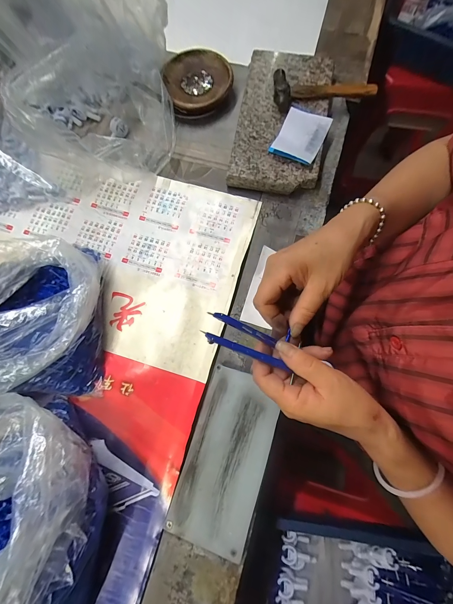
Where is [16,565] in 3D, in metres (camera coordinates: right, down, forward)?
(-0.177, 0.222, 0.220)

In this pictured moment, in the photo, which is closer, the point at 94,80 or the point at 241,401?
the point at 241,401

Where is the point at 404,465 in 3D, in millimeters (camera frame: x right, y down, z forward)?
(163, 150, 239)

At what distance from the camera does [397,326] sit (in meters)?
0.250

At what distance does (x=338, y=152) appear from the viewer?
1.337ft

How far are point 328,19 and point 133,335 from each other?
2.130ft

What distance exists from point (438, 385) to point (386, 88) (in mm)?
757

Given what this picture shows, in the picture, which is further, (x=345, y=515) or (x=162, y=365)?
(x=345, y=515)

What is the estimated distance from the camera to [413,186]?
28.8 cm

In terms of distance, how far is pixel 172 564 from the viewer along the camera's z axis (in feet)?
0.985

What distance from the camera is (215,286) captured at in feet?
1.204

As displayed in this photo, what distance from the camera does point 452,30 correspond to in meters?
0.550

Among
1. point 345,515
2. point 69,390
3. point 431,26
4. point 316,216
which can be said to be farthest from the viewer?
point 431,26

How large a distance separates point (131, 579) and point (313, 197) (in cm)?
53.8

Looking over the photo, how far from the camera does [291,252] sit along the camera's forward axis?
241 mm

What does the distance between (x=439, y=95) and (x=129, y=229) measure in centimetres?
80.9

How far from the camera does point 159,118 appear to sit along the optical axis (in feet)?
1.366

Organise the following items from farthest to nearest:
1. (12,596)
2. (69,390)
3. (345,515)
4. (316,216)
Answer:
(345,515) → (316,216) → (69,390) → (12,596)

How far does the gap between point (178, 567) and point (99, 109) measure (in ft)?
2.151

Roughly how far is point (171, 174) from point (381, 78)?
604 mm

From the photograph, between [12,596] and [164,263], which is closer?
[12,596]

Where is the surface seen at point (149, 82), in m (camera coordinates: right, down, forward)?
(-0.121, -0.347, 0.413)

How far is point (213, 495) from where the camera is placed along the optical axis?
304 millimetres
